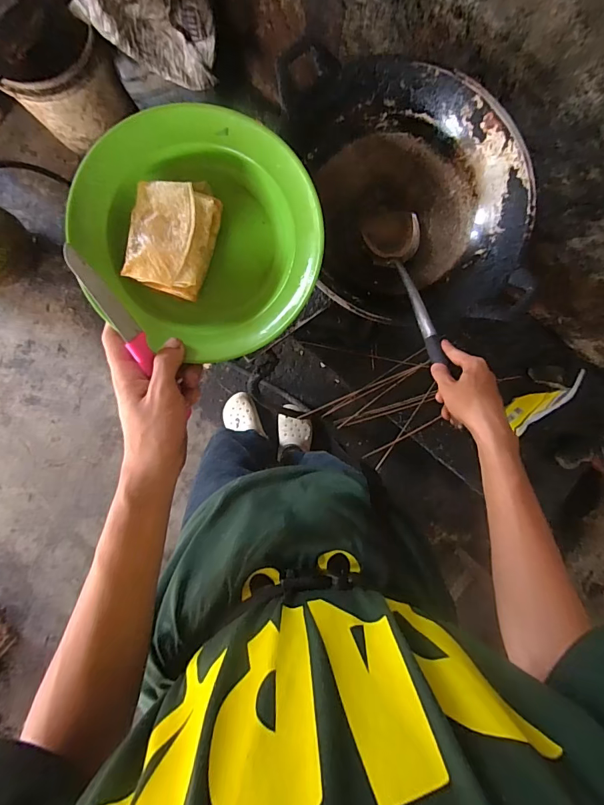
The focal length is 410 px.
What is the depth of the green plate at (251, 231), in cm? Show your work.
Edge pixels: (63, 232), (325, 232)
True span ≈ 23.8 cm
Span in the image = 325 - 63 = 262 px
Depth = focal length × true span / span in the image = 410 × 23.8 / 262 = 37.2 cm
